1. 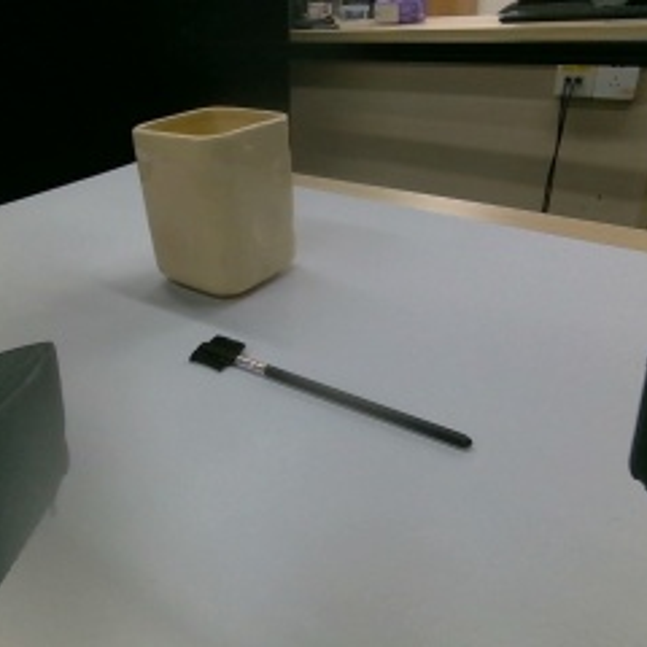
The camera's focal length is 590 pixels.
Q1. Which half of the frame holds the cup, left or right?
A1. Left

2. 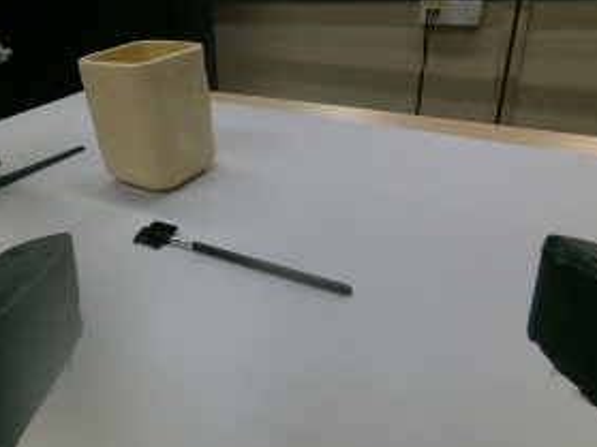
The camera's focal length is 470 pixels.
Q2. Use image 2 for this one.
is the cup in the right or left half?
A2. Left

